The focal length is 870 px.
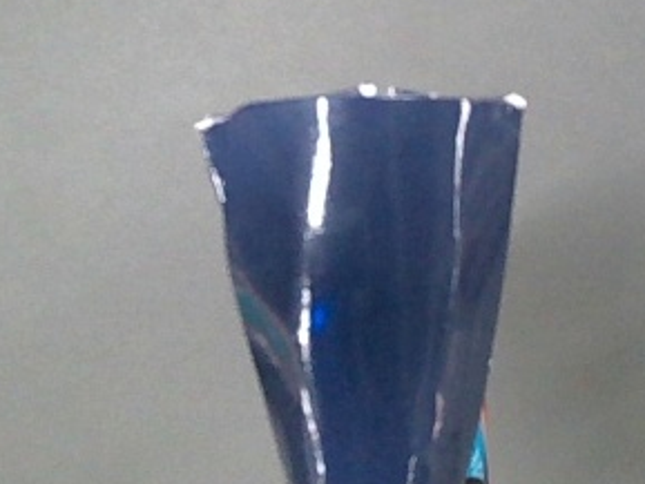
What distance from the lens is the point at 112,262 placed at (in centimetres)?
54.1

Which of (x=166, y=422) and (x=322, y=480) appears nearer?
(x=322, y=480)

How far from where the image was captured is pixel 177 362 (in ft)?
1.784

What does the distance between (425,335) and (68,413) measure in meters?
0.481

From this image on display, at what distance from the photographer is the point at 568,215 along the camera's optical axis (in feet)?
1.610

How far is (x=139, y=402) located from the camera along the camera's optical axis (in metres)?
0.551

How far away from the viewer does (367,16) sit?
0.495 metres

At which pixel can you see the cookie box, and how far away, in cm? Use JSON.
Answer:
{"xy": [373, 333], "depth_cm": 11.7}

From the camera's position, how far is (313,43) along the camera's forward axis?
50.1 centimetres

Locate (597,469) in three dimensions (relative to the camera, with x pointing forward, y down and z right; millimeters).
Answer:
(510, 139, 167)

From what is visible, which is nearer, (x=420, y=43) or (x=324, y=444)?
(x=324, y=444)

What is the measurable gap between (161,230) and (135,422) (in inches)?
4.74

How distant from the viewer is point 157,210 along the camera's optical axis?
0.532m

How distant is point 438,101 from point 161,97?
423 millimetres

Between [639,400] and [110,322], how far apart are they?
1.059 ft

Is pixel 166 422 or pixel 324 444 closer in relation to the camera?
pixel 324 444

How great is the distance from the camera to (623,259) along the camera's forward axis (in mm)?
490

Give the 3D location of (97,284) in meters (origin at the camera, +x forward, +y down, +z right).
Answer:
(0.545, 0.025, -0.133)
